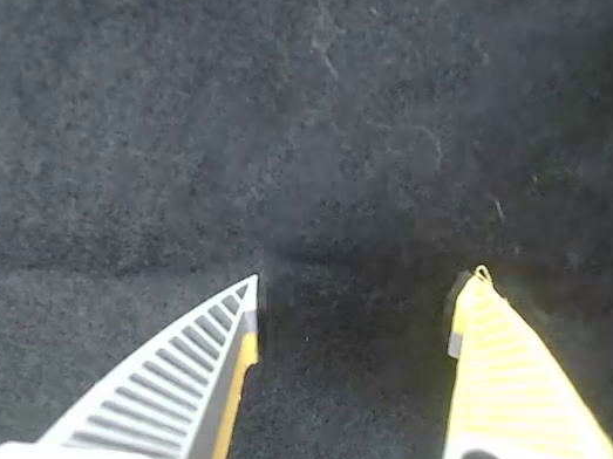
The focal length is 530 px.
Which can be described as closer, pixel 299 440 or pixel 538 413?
pixel 538 413

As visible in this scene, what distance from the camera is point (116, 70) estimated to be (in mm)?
115

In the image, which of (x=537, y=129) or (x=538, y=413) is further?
(x=537, y=129)

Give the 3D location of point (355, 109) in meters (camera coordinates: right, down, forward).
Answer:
(0.011, -0.026, 0.115)

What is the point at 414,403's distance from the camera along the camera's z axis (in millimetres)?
140

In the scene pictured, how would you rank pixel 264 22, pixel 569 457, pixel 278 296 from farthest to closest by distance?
pixel 278 296
pixel 264 22
pixel 569 457

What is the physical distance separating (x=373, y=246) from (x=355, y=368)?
3.3 cm

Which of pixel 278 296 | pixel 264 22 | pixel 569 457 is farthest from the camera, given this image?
pixel 278 296

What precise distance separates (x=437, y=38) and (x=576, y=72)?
0.03 metres

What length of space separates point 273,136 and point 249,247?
2.8cm

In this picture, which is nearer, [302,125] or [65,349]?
[302,125]

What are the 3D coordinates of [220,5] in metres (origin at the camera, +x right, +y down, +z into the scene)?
(-0.018, -0.047, 0.109)

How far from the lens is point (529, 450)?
77 mm

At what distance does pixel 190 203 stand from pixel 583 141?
0.09 metres

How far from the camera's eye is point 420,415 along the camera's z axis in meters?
0.14

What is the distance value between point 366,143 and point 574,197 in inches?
1.88

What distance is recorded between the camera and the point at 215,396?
9.2 cm

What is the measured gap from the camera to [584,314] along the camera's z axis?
0.13m

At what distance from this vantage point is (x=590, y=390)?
13.7cm

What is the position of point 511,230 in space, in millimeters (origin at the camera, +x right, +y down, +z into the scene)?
(47, 0, 124)

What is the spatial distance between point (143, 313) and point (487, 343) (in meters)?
0.08

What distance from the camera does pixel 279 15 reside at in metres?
0.11

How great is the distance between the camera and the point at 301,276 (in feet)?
0.43
